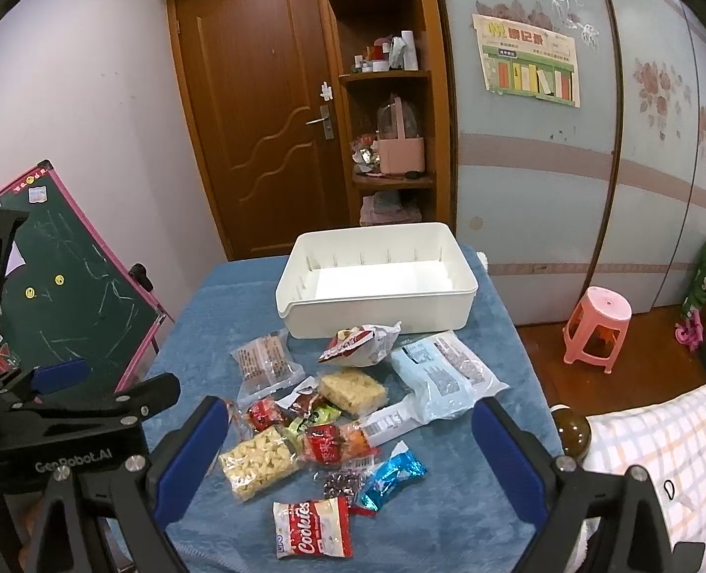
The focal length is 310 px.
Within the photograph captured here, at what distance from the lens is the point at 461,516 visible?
239 mm

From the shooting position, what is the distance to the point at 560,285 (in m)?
1.189

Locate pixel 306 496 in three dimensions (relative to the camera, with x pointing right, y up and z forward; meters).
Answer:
(-0.052, -0.236, 0.280)

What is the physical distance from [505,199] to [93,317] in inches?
54.68

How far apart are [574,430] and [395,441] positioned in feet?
1.113

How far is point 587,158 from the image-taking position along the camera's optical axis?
2.754ft

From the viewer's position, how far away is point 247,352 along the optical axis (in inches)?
17.19

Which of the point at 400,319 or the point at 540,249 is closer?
the point at 400,319

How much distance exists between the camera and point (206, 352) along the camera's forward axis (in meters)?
0.496

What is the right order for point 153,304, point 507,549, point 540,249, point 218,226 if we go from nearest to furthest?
point 507,549 → point 153,304 → point 540,249 → point 218,226

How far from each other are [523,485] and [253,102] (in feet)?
5.782

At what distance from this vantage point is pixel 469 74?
2.447 ft

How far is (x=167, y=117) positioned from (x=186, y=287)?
3.088 feet

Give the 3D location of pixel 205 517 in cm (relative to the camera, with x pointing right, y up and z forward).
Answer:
(-17.9, -27.3, 25.3)

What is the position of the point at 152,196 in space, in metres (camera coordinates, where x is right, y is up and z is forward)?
(-0.933, 0.443, 1.152)

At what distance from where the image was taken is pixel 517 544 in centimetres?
19.3

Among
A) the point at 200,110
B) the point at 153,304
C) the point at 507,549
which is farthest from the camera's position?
the point at 200,110

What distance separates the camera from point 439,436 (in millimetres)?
327

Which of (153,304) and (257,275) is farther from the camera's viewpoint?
(153,304)

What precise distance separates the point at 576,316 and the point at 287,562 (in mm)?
1521

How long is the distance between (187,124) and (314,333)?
1623mm

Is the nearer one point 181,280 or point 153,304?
point 153,304

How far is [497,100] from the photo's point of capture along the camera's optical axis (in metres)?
0.784
